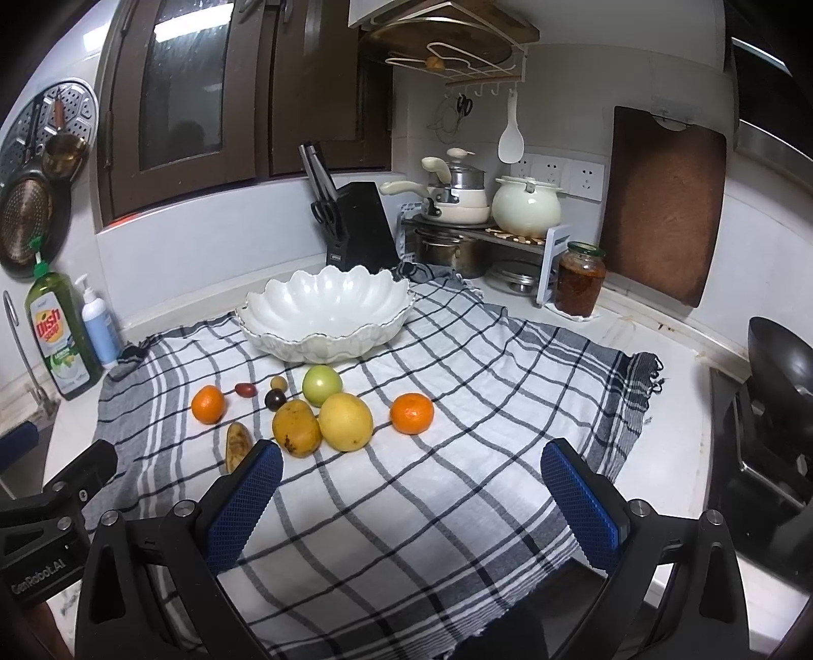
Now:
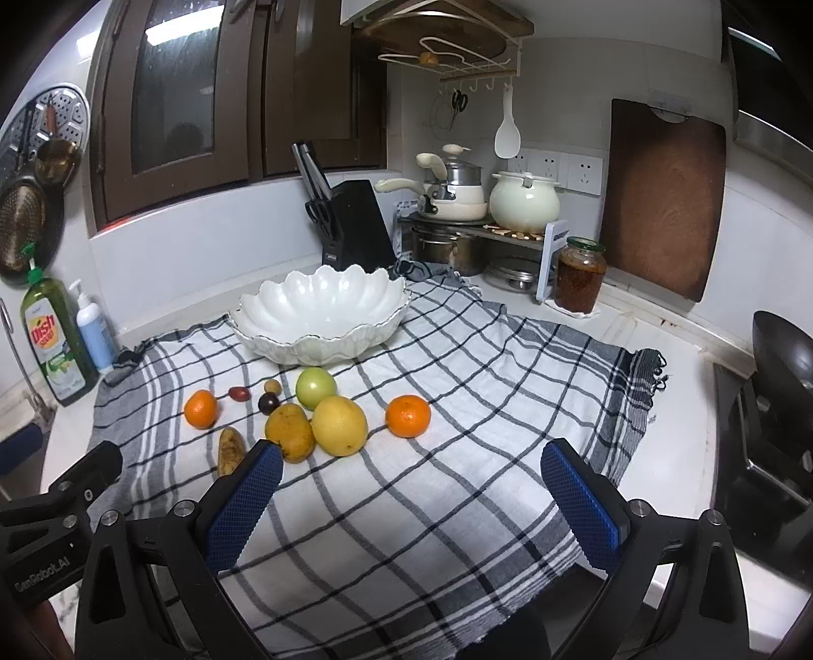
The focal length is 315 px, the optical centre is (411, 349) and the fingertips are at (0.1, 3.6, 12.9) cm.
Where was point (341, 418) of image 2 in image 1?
[348, 414]
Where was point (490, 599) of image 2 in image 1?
[489, 592]
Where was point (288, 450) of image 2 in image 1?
[296, 444]
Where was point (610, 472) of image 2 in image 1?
[606, 470]
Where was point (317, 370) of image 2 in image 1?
[323, 368]
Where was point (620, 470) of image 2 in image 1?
[616, 468]
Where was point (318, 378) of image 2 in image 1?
[324, 375]
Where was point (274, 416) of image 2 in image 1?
[281, 412]
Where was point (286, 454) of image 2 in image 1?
[293, 448]
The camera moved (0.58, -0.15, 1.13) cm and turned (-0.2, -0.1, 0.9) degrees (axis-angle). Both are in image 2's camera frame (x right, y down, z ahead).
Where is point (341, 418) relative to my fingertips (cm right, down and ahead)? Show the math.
In image 1: (348, 414)
Lens distortion: small
Without the rotation = (348, 414) rotated by (0.2, 0.1, -0.9) degrees = (350, 414)
Shift in x = 350 - 341 = 9 px, too small to triangulate
Estimated depth ≈ 27.6 cm
Right of the camera ≈ -6.3 cm
Down from the camera ≈ 6.3 cm
Offset = (right, down, depth) - fingertips = (-6.3, 6.3, 27.6) - (0.1, 3.6, 12.9) = (-6.4, 2.7, 14.7) cm
Between the fingers? no
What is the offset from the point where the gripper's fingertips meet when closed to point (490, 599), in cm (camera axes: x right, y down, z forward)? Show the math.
In image 1: (489, 592)
Lens distortion: too large to triangulate
Estimated depth ≈ 19.2 cm
Right of the camera ≈ 6.5 cm
Down from the camera ≈ 20.6 cm
Offset = (right, down, depth) - fingertips = (6.5, 20.6, 19.2) - (0.1, 3.6, 12.9) = (6.4, 17.0, 6.3) cm
Between the fingers? no
